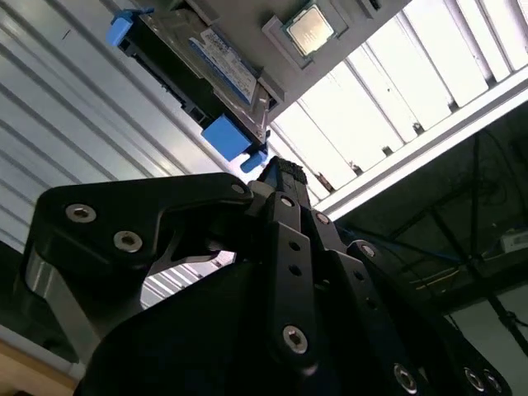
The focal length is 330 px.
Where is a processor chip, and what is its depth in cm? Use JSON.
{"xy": [308, 29], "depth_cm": 29.6}
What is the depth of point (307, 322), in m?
0.069
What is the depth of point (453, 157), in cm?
123.6
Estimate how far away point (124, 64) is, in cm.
34.0
